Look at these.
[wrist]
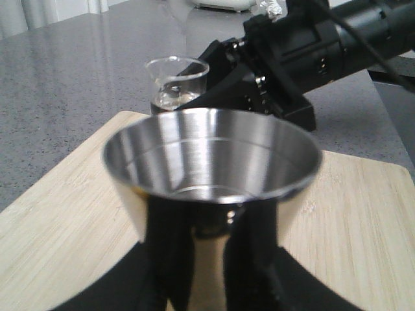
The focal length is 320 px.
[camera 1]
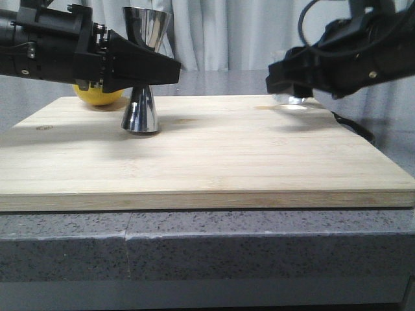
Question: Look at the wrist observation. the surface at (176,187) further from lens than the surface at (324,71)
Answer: no

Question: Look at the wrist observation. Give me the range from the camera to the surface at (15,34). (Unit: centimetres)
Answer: 59.3

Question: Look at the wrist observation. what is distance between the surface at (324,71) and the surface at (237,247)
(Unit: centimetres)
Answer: 20.8

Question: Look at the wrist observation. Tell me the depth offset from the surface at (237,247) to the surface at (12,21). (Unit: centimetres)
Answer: 51.9

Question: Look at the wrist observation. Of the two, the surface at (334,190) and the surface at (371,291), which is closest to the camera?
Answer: surface at (371,291)

